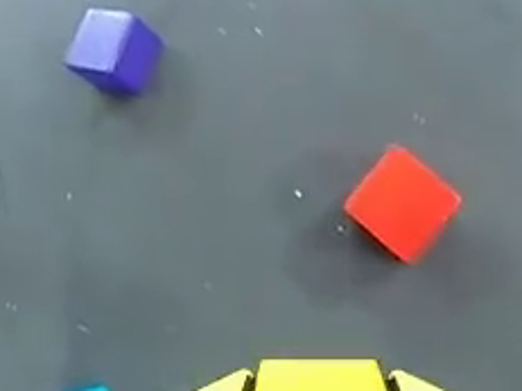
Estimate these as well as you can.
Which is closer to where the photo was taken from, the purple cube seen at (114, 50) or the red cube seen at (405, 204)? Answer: red cube
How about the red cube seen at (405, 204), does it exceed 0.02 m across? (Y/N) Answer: Y
